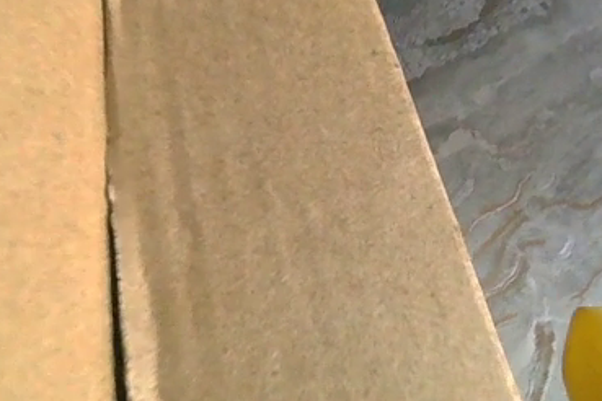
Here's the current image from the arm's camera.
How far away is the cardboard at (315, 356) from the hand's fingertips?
2.2 centimetres

